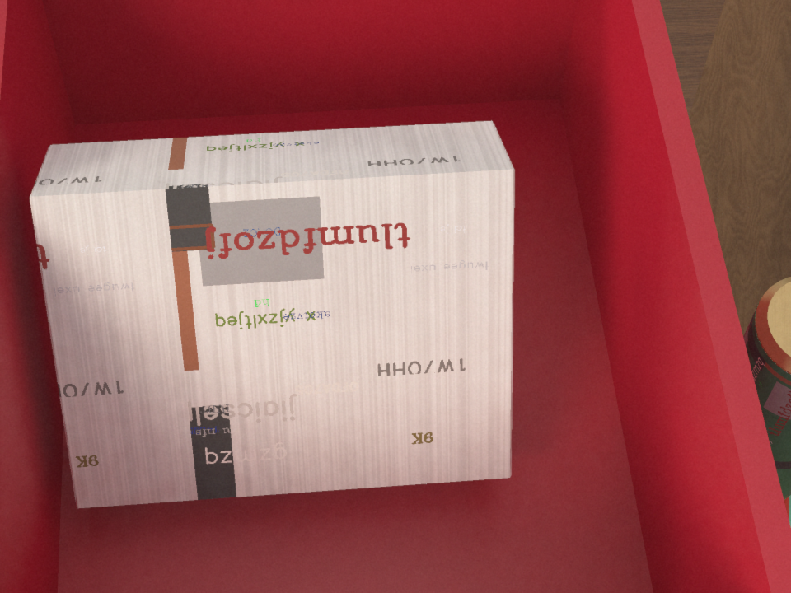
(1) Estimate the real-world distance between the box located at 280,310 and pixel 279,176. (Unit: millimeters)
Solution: The distance is about 59mm.
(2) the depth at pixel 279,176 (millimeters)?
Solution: Looks like 593mm.
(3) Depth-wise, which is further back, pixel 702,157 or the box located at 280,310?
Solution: My answer is pixel 702,157.
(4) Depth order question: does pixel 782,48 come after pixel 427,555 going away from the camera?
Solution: yes
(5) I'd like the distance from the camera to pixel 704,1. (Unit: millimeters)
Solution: That's 2081mm.
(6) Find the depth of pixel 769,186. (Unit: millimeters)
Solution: Close to 1353mm.
